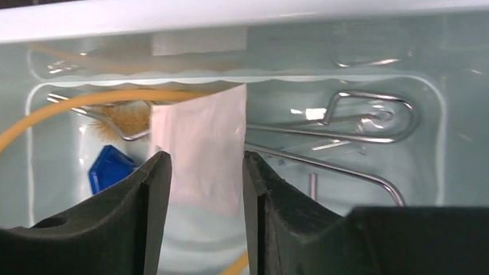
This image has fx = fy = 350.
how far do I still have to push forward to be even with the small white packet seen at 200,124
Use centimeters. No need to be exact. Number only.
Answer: 4
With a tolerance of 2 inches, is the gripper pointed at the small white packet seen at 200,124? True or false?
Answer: True
